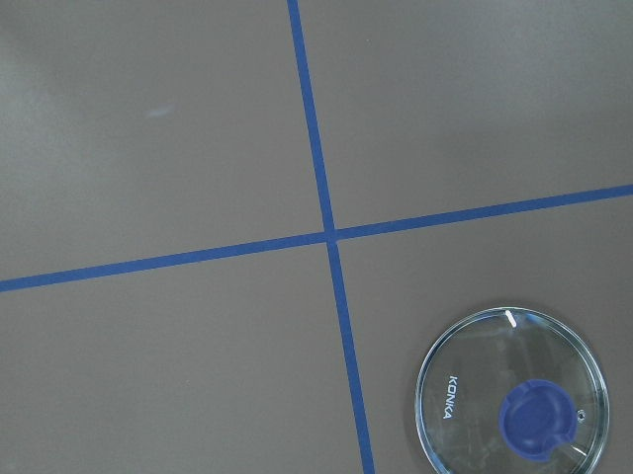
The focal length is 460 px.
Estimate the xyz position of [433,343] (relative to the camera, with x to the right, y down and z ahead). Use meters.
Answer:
(0.107, 0.095, 0.419)

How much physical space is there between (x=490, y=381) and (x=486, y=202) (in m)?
0.165

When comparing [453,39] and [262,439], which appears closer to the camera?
[262,439]

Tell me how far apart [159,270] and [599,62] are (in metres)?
0.474

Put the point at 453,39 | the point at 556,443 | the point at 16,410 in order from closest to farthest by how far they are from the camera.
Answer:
the point at 556,443 < the point at 16,410 < the point at 453,39

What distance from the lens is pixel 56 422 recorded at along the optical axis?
1.330ft

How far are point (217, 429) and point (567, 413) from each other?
0.291m

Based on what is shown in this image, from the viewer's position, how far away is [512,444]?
13.91 inches

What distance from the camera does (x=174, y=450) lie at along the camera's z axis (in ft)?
1.327

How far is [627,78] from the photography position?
45.3cm

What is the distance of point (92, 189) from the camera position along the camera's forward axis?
430mm

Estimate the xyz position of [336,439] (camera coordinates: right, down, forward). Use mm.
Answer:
(18, 179, 408)

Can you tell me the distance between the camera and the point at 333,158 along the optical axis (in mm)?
438

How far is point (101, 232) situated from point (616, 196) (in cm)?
48.9

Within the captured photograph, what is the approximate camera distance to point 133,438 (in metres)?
0.405

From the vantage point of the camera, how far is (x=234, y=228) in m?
0.428

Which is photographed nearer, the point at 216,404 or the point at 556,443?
the point at 556,443

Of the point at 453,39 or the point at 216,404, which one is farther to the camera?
the point at 453,39

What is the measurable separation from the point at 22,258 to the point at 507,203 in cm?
45.6

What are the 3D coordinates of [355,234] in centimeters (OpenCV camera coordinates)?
(3.7, -0.4, 43.0)

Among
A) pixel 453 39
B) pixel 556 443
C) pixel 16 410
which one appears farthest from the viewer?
pixel 453 39

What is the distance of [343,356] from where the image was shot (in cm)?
41.7

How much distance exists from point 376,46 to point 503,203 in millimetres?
197
